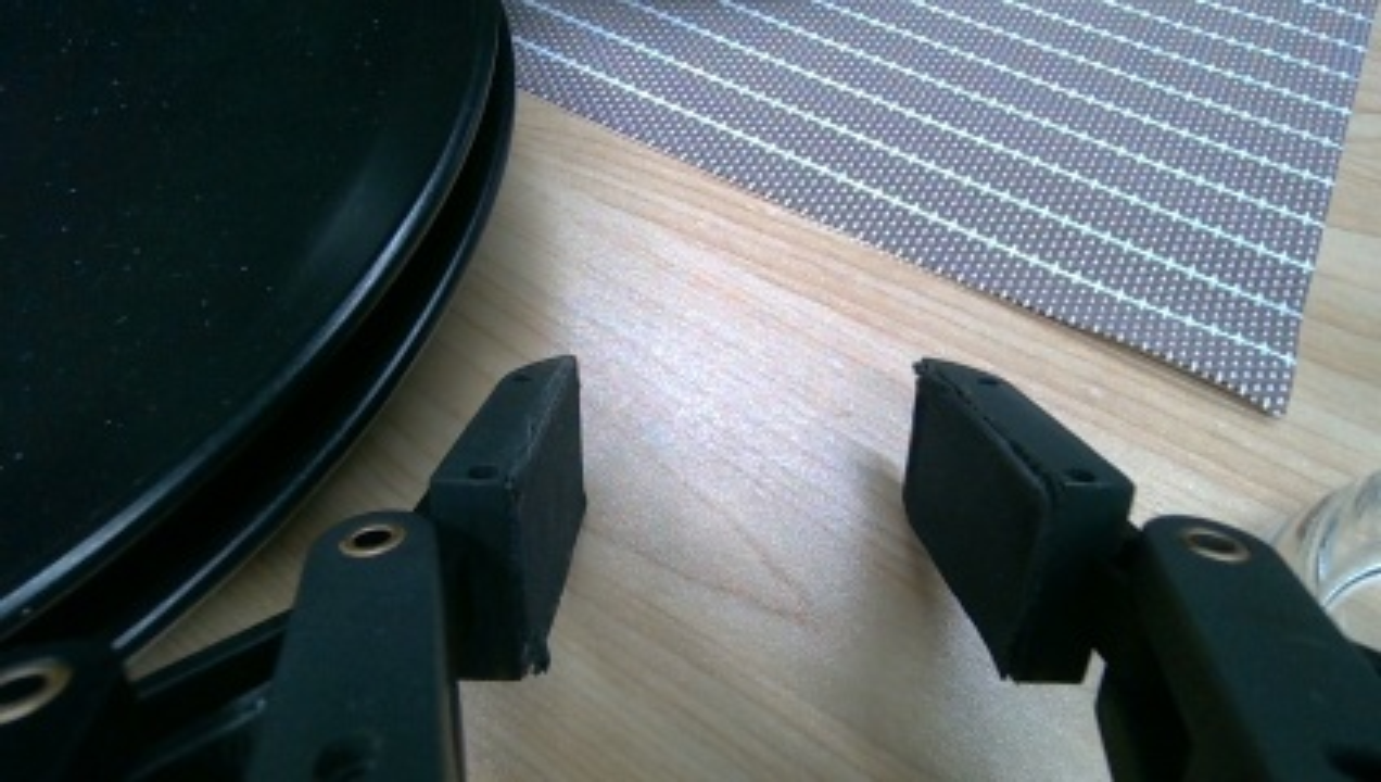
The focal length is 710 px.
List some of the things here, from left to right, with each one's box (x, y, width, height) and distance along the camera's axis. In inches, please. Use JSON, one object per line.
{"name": "black round plate", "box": [0, 0, 498, 645], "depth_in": 4.2}
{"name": "gray striped placemat", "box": [505, 0, 869, 414], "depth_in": 5.6}
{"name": "clear glass", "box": [1274, 472, 107, 176], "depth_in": 3.9}

